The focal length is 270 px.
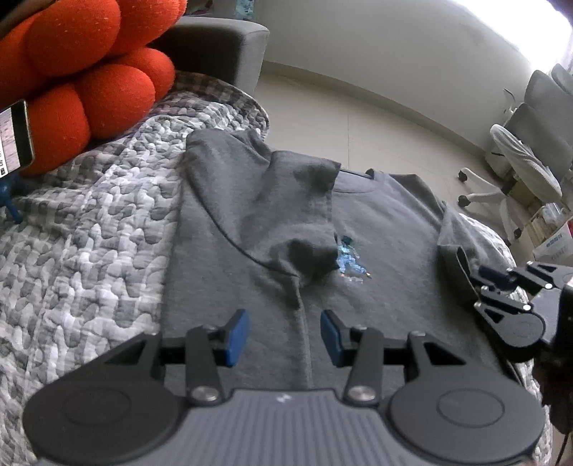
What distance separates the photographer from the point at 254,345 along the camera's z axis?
0.183 m

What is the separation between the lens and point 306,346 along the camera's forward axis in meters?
0.191

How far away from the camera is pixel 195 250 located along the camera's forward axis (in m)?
0.204

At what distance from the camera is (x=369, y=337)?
99 mm

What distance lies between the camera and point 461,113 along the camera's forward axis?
1575 mm

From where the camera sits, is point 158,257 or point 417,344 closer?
point 417,344

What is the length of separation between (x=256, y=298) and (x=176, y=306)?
2.39 inches

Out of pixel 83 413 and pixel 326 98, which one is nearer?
pixel 83 413

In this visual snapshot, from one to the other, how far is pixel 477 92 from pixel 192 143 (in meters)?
2.266

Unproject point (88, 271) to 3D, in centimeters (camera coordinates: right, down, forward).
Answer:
(-16.8, 1.6, 18.6)

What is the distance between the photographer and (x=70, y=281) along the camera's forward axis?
0.582ft

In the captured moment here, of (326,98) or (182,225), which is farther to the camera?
(326,98)

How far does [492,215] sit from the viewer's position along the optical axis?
1237 mm

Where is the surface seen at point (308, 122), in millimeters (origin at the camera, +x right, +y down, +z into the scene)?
(135, -697, 1307)

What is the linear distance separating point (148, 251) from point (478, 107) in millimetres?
2403

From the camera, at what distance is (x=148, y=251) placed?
0.208 meters

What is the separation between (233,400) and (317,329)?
15.2 cm
